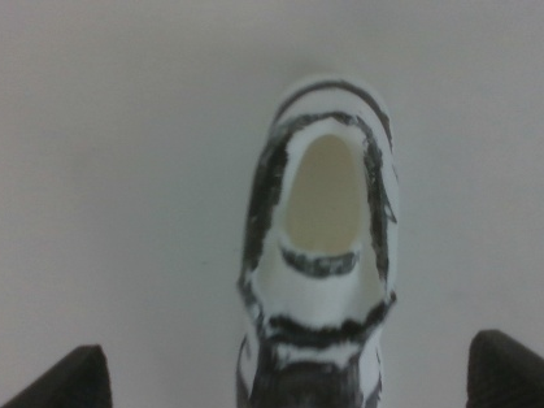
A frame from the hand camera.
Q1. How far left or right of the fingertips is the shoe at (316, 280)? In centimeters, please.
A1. Maybe 0.9cm right.

